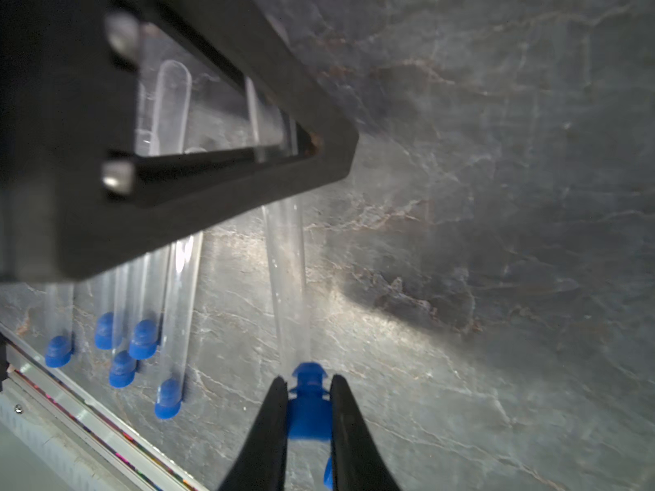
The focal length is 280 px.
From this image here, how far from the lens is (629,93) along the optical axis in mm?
91

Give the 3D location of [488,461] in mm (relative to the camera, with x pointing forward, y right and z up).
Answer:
(132, 71, -90)

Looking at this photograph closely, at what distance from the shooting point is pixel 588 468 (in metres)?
0.121

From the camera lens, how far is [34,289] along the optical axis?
20.5 cm

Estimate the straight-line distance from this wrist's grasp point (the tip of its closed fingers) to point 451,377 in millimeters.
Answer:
69

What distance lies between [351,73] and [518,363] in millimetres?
127

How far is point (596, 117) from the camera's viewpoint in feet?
0.308

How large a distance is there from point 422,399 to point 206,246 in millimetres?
129

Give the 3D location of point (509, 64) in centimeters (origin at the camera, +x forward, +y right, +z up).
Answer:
(9.6, 6.0, 5.7)

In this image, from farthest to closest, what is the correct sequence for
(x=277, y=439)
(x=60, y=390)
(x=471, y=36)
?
(x=60, y=390) > (x=471, y=36) > (x=277, y=439)

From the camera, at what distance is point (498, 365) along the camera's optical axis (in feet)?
0.396

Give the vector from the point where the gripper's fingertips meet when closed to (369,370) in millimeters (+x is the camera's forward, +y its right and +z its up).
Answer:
(41, 27, -8)

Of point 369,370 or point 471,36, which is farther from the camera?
point 369,370

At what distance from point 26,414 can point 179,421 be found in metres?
0.213

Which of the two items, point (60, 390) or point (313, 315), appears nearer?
point (313, 315)

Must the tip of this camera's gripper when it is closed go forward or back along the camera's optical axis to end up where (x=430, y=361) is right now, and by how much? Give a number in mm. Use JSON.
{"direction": "forward", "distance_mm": 32}

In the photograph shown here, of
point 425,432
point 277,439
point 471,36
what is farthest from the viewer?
point 425,432

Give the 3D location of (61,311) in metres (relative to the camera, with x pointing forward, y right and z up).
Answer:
(0.197, -0.205, -0.048)

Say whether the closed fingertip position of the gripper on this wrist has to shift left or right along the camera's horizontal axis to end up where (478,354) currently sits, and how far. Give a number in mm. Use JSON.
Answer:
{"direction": "right", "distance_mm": 70}

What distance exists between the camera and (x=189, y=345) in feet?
0.552

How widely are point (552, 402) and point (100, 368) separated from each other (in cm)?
28.1

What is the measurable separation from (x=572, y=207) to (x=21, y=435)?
482mm

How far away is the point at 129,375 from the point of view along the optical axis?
0.179 meters

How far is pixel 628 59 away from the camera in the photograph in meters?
0.089

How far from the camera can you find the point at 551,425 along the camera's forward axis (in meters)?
0.121

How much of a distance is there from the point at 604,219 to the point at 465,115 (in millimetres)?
56

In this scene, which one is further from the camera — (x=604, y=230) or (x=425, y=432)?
(x=425, y=432)
